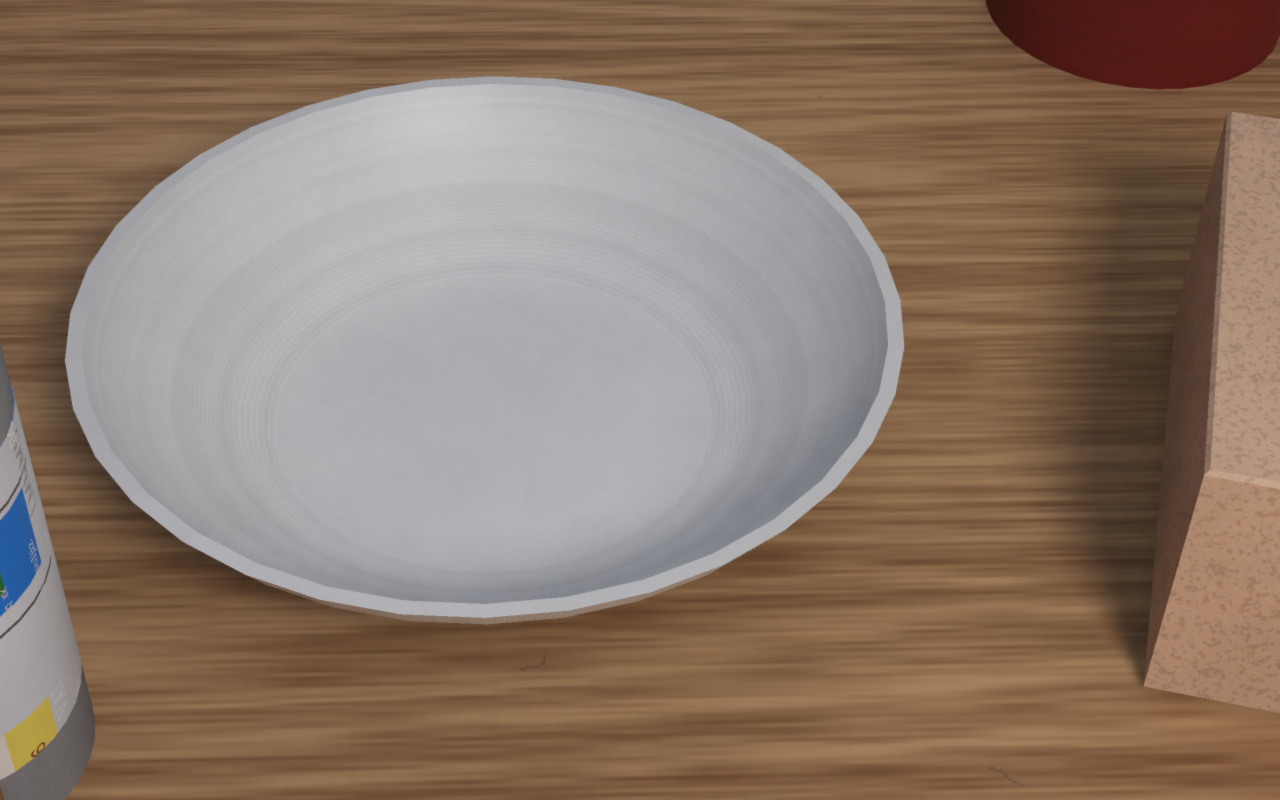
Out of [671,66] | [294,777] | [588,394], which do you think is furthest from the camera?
[671,66]

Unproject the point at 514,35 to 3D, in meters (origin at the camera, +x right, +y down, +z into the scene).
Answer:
(-0.032, -0.092, 0.517)

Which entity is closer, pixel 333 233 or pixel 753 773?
pixel 753 773

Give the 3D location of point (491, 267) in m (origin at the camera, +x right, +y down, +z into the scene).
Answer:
(-0.032, -0.029, 0.439)

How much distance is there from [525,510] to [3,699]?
0.11 metres

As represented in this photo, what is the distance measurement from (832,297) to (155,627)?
0.14m

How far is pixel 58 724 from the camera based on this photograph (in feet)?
1.09

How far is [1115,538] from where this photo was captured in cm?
39.0

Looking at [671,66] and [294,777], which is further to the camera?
[671,66]

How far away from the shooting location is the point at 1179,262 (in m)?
0.45

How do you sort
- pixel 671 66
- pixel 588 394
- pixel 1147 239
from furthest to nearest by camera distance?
pixel 671 66
pixel 1147 239
pixel 588 394

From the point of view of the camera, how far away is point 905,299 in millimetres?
442

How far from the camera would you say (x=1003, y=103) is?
0.50 m

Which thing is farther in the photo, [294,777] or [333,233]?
[333,233]

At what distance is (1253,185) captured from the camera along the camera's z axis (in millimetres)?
384

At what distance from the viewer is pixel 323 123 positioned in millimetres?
436

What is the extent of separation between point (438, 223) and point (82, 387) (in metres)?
0.10

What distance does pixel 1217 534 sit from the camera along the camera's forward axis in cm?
33.4

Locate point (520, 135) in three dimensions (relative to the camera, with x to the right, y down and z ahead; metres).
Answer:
(-0.026, -0.058, 0.446)

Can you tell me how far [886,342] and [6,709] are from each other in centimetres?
17.0

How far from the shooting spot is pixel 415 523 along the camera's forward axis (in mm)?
383

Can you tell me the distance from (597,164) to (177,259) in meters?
0.09

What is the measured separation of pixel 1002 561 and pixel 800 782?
0.07 m
